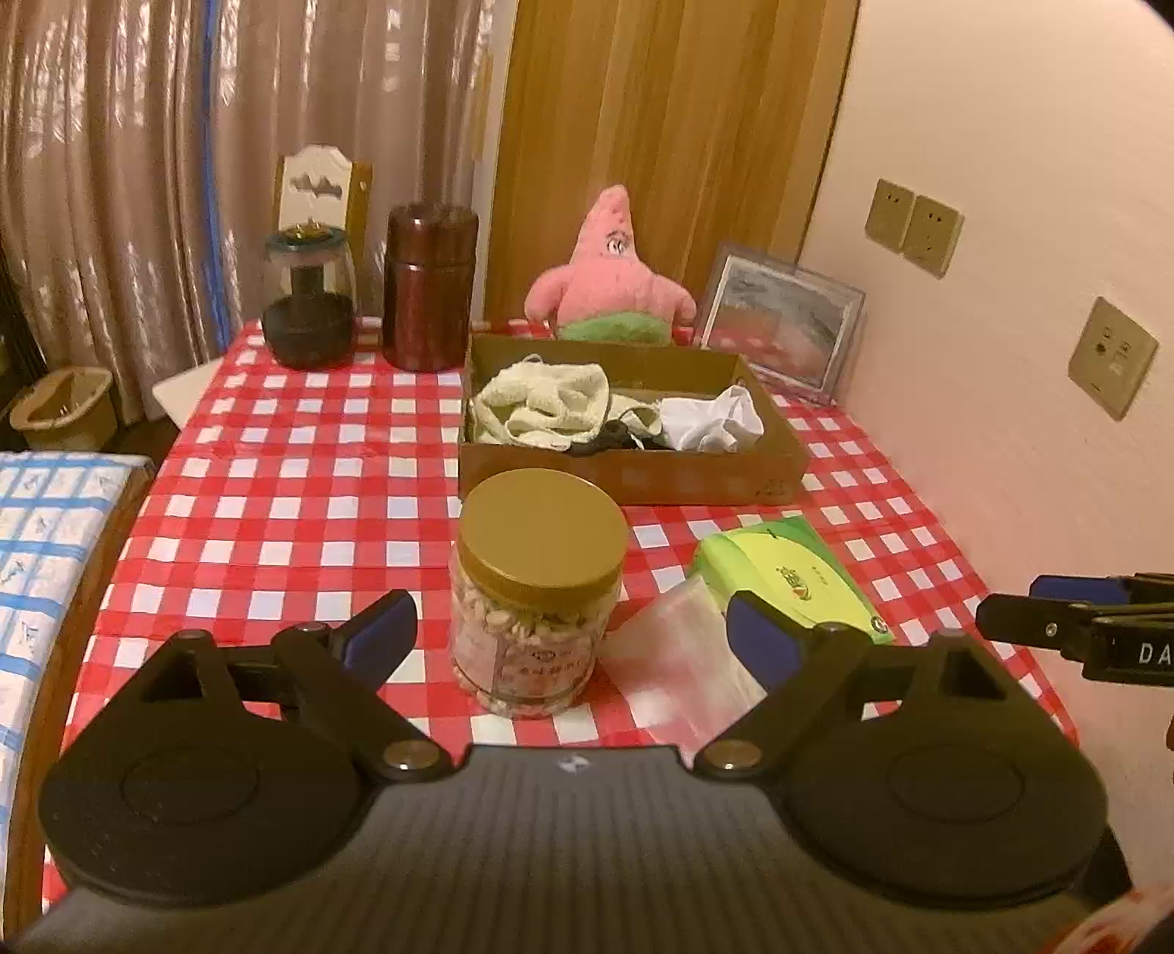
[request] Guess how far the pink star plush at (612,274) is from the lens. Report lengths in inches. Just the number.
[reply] 25.7
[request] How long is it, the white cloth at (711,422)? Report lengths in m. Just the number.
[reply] 0.096
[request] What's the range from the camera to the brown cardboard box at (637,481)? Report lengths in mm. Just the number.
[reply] 492
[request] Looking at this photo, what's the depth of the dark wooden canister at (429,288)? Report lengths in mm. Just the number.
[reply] 597
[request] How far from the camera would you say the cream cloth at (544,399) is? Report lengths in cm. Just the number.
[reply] 48.6
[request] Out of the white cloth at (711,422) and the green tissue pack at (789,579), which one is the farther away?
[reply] white cloth
